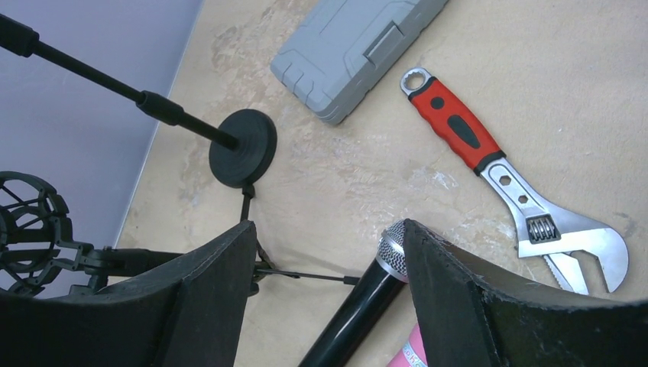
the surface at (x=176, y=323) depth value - 7.2 cm
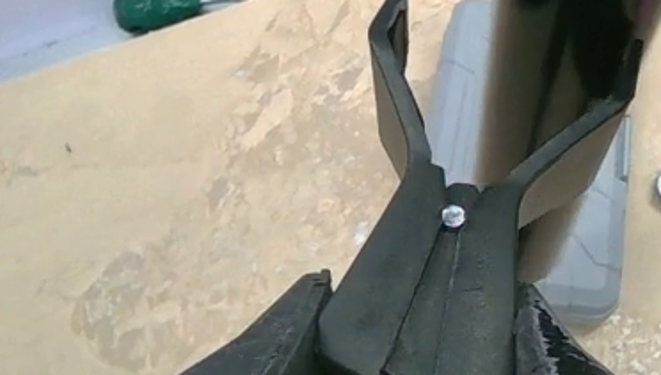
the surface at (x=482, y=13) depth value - 47.5 cm
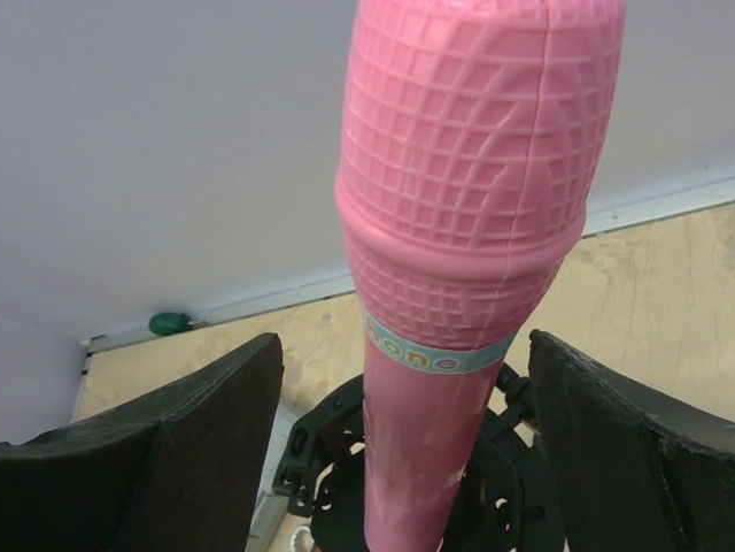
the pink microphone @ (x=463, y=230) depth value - 7.0 cm
